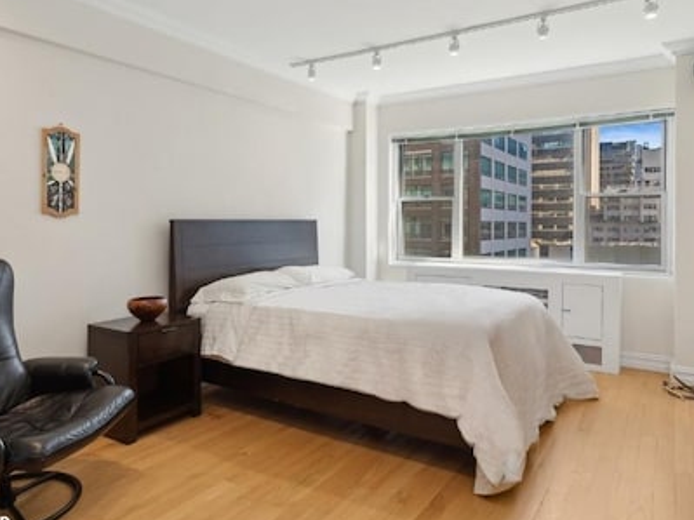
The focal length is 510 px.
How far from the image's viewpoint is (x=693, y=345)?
396 centimetres

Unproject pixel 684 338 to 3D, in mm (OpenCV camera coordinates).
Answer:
(2648, 607, 3990)

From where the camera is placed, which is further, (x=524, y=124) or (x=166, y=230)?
(x=524, y=124)

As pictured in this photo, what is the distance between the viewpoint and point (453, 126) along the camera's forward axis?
535 centimetres

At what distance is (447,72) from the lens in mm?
4695

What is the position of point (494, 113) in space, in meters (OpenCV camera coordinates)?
(1.50, -1.48, 5.08)

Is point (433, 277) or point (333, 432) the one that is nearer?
point (333, 432)

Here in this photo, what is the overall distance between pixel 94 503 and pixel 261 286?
168cm

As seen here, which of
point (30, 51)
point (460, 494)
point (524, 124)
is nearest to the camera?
point (460, 494)

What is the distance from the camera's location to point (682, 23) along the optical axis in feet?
11.4

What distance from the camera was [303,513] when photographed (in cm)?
237

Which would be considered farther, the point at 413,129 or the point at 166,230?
the point at 413,129

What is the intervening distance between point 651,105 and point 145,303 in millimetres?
4332

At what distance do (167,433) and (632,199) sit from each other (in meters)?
4.24

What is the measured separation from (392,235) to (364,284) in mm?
1796

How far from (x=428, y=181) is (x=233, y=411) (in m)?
3.34

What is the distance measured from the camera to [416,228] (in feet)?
19.3

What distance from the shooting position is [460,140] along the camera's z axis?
5.46 meters

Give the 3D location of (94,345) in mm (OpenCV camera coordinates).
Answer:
(-1561, 521, 3274)

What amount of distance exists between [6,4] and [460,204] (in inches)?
165

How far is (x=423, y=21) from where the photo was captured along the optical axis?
350 cm

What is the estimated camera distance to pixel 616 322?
4321 mm

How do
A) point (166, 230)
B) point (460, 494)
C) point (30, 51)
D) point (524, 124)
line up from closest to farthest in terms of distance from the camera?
point (460, 494) < point (30, 51) < point (166, 230) < point (524, 124)
